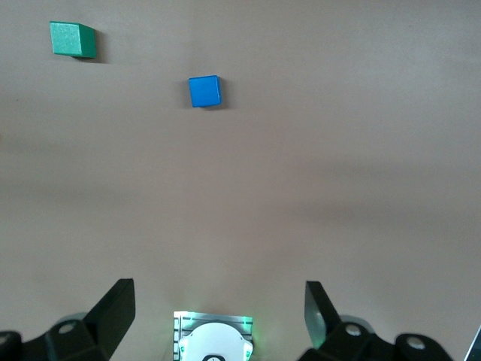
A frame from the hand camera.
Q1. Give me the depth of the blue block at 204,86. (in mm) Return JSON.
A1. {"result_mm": 504}

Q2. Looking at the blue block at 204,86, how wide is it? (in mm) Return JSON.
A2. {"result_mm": 54}

